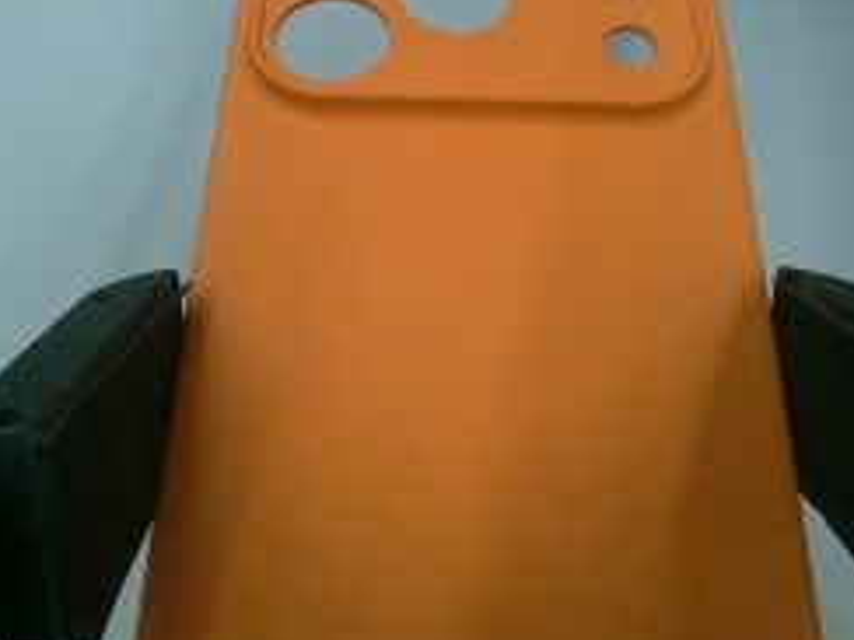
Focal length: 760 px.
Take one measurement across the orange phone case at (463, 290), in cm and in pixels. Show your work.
Actual size ≈ 6.6 cm
Opposite edges: (194, 290), (764, 290)
Size in pixels = 764 − 194 = 570 px
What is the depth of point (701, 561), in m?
0.08
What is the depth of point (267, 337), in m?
0.09
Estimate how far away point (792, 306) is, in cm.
8.3
